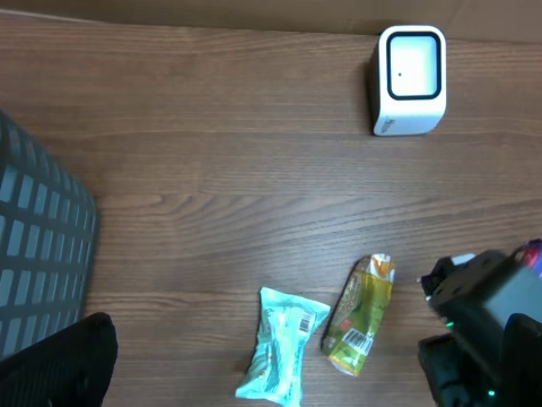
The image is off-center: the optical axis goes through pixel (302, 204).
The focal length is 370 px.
Query: Provide the 3D position vector of the white barcode scanner in the camera's frame, axes x right, y down, z forward, in inches.
Result: 5.4, -6.2, 18.4
